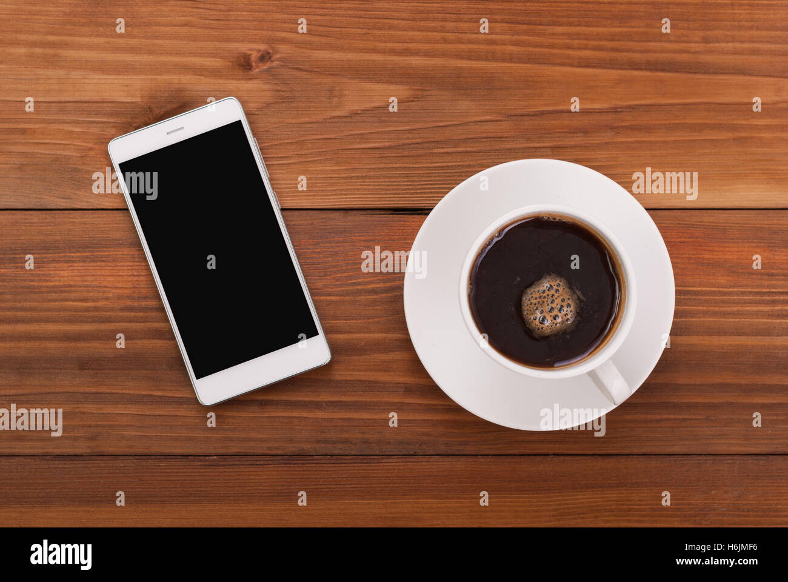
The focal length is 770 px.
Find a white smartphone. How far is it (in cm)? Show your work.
Location: (219, 251)
Opposite edges: (172, 118), (267, 383)
Size in the image = √((267 − 172)² + (383 − 118)²) = 282 px
True size ≈ 15.4 cm
Depth = focal length × true size / size in the image = 770 × 15.4 / 282 = 42.0 cm
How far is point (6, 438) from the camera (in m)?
0.428
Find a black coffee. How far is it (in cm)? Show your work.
Location: (545, 290)
Opposite edges: (470, 276), (622, 306)
Size in the image = √((622 − 470)² + (306 − 276)²) = 155 px
True size ≈ 7.7 cm
Depth = focal length × true size / size in the image = 770 × 7.7 / 155 = 38.3 cm
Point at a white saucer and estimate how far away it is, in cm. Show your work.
Location: (444, 296)
Opposite edges: (435, 382), (631, 194)
Size in the image = √((631 − 435)² + (382 − 194)²) = 272 px
True size ≈ 14.0 cm
Depth = focal length × true size / size in the image = 770 × 14.0 / 272 = 39.6 cm
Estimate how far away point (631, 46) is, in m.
0.428
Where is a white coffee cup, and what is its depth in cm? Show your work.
Location: (607, 345)
Opposite edges: (499, 218), (630, 395)
Size in the image = √((630 − 499)² + (395 − 218)²) = 220 px
True size ≈ 10.3 cm
Depth = focal length × true size / size in the image = 770 × 10.3 / 220 = 36.1 cm
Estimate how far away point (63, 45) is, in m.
0.424
